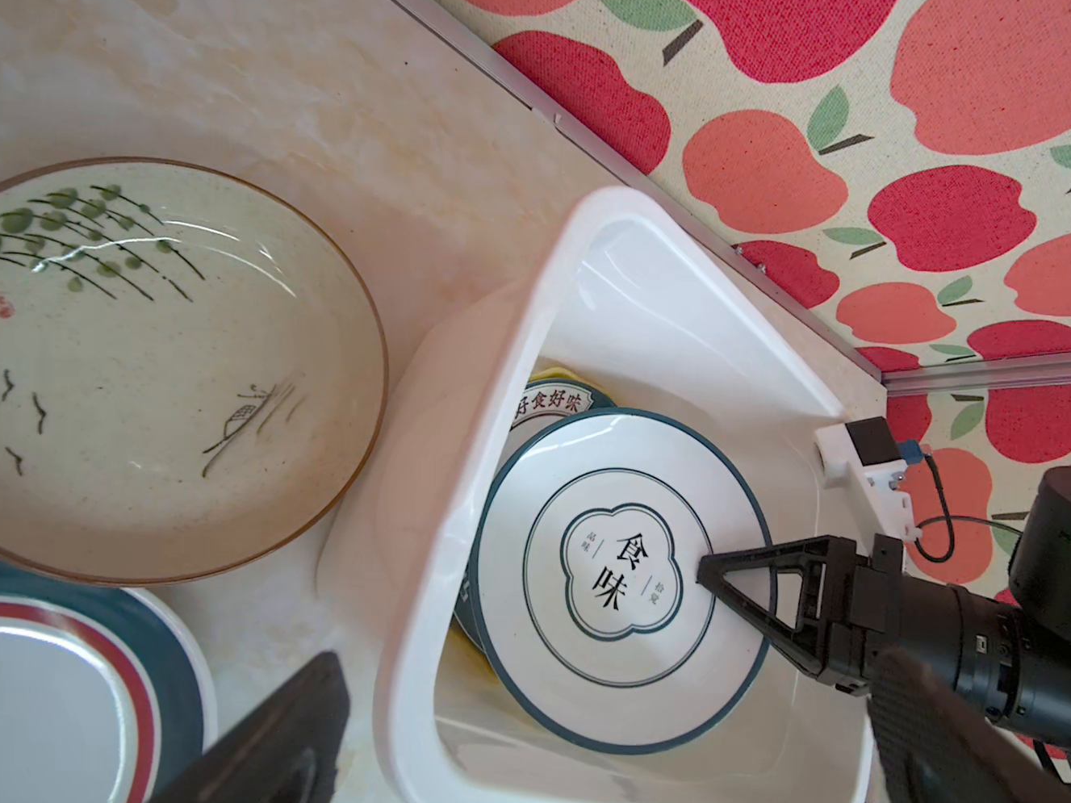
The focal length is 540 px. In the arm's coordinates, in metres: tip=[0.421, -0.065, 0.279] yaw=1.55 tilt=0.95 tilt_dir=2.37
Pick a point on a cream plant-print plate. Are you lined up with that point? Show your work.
Cream plant-print plate: at (125, 368)
Spot straight below the gripper: (416, 597)
Error right in the image ≈ -0.065 m
Error up in the image ≈ 0.077 m
Image right, in the arm's axes = (cos(yaw), sin(yaw)) = (cos(1.55), sin(1.55)) = (0.021, 1.000)
Image up, in the arm's axes = (-sin(yaw), cos(yaw)) = (-1.000, 0.021)
Move = error right · image right + error up · image up = -0.065 · (0.021, 1.000) + 0.077 · (-1.000, 0.021) = (-0.078, -0.063) m
Target = tip + move = (0.421, -0.065) + (-0.078, -0.063) = (0.343, -0.128) m
Length of the move = √((-0.078)² + (-0.063)²) = 0.100 m
Lined up (within 0.02 m)? 0.100 ≥ 0.02, so no
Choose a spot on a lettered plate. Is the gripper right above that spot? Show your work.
Lettered plate: at (28, 687)
Spot straight below the gripper: (416, 597)
Error right in the image ≈ -0.080 m
Error up in the image ≈ -0.049 m
Image right, in the arm's axes = (cos(yaw), sin(yaw)) = (cos(1.55), sin(1.55)) = (0.021, 1.000)
Image up, in the arm's axes = (-sin(yaw), cos(yaw)) = (-1.000, 0.021)
Move = error right · image right + error up · image up = -0.080 · (0.021, 1.000) + (-0.049) · (-1.000, 0.021) = (0.047, -0.081) m
Target = tip + move = (0.421, -0.065) + (0.047, -0.081) = (0.468, -0.146) m
Length of the move = √(0.047² + (-0.081)²) = 0.094 m
Lined up (within 0.02 m)? 0.094 ≥ 0.02, so no
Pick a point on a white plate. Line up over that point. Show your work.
White plate: at (620, 654)
Spot straight below the gripper: (416, 597)
Error right in the image ≈ 0.144 m
Error up in the image ≈ -0.058 m
Image right, in the arm's axes = (cos(yaw), sin(yaw)) = (cos(1.55), sin(1.55)) = (0.021, 1.000)
Image up, in the arm's axes = (-sin(yaw), cos(yaw)) = (-1.000, 0.021)
Move = error right · image right + error up · image up = 0.144 · (0.021, 1.000) + (-0.058) · (-1.000, 0.021) = (0.061, 0.143) m
Target = tip + move = (0.421, -0.065) + (0.061, 0.143) = (0.482, 0.078) m
Length of the move = √(0.061² + 0.143²) = 0.155 m
Lined up before the move (within 0.02 m)? 0.155 ≥ 0.02, so no
